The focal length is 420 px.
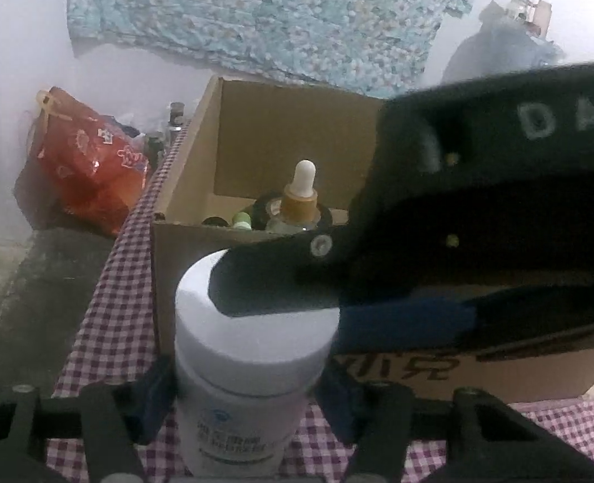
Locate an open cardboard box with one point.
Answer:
[180,198]

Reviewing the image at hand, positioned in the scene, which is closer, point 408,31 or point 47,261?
point 47,261

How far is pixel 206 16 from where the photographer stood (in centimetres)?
120.9

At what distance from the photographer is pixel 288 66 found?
1.342 m

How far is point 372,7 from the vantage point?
48.90 inches

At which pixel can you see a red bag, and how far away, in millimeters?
(86, 160), 884 millimeters

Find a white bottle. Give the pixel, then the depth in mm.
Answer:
(250, 364), 105 mm

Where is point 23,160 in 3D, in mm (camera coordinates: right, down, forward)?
(-734, -241, 957)

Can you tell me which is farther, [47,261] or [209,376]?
[47,261]

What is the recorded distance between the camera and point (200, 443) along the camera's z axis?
0.135 meters

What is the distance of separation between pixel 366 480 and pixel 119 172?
3.376ft

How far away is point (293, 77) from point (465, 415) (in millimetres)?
1417

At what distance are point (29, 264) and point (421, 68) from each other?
55.79 inches

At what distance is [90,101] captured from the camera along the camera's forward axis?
4.341ft

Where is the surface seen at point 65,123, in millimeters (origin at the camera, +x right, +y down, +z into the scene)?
(-557, -305, 895)

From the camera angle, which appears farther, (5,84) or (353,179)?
(5,84)

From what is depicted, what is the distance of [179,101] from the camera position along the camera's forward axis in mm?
1387

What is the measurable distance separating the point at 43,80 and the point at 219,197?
1027mm

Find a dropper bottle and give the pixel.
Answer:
(299, 204)

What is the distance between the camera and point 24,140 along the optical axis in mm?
956

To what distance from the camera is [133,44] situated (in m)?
1.243
